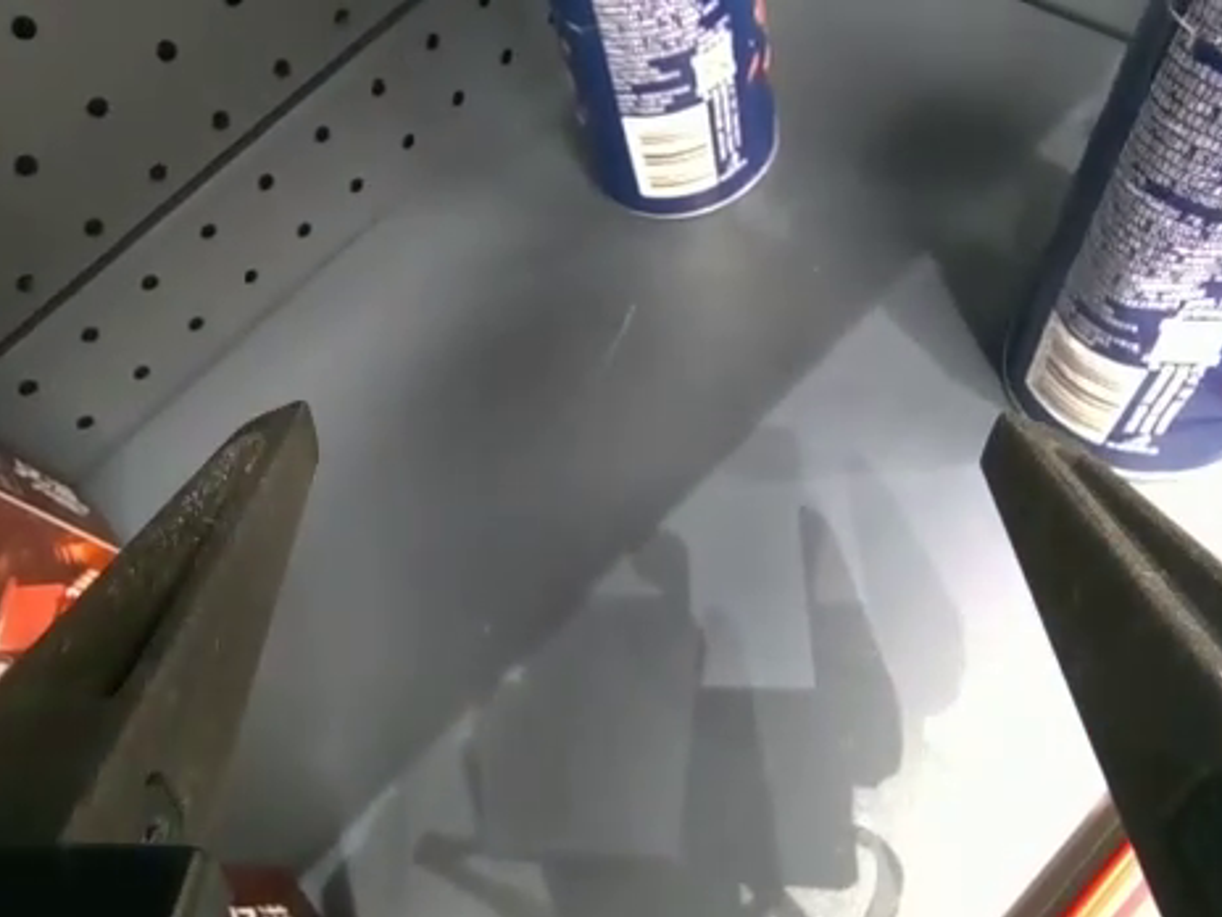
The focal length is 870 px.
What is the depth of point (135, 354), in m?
0.280
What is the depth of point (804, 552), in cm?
23.0
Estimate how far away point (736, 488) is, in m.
0.241
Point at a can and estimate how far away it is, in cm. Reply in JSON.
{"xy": [667, 56], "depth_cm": 23.0}
